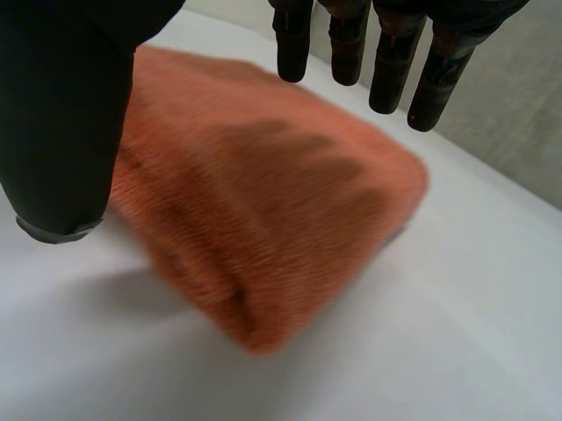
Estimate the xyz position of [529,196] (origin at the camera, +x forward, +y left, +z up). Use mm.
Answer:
(577, -425, 18)

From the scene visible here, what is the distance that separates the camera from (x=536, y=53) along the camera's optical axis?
58.5 cm

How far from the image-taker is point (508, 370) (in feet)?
0.63

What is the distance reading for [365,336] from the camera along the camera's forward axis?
0.17 m

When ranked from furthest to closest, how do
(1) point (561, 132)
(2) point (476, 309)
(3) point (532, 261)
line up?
1. (1) point (561, 132)
2. (3) point (532, 261)
3. (2) point (476, 309)

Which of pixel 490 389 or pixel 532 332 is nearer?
pixel 490 389

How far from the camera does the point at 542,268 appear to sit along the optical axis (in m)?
0.33

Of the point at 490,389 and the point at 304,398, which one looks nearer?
the point at 304,398

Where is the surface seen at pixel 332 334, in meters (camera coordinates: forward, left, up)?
(0.165, -0.026, -0.061)

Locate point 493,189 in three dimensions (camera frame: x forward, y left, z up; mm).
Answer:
(510, -321, 28)

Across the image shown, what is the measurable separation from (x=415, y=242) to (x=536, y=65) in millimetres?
536

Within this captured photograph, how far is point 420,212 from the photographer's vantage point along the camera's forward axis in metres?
0.32

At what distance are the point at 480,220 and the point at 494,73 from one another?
412mm

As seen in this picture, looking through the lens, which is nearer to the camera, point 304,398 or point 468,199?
point 304,398

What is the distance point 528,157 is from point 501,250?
15.37 inches

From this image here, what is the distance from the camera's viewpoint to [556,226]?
486mm

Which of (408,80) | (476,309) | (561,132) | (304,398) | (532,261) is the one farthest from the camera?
(408,80)

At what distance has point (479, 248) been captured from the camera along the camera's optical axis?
30.6 cm

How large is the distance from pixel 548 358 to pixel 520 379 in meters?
0.04

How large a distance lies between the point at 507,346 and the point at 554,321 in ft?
0.26

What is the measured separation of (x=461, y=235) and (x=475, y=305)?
0.10 metres

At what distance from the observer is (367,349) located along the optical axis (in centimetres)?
16.5

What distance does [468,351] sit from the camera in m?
0.19
